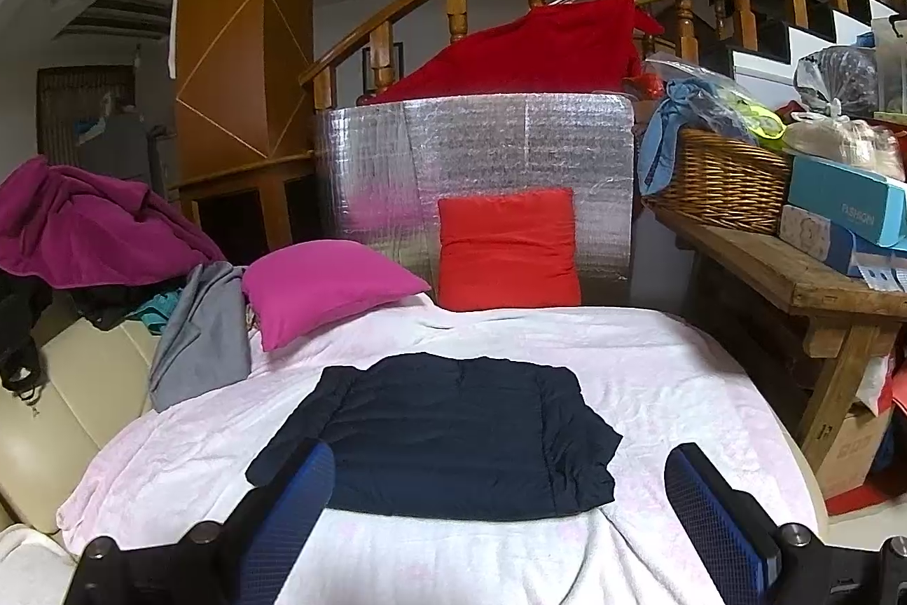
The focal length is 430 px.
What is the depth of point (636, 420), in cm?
66.8
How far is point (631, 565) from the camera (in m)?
0.423
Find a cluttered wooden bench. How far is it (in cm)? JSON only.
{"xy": [839, 282], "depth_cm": 54.8}
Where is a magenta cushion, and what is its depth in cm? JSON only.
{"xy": [328, 282], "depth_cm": 90.0}
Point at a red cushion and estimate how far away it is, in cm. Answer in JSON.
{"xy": [510, 247], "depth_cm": 121.6}
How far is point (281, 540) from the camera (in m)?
0.078
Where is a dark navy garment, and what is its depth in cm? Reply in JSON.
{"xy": [454, 436], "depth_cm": 56.8}
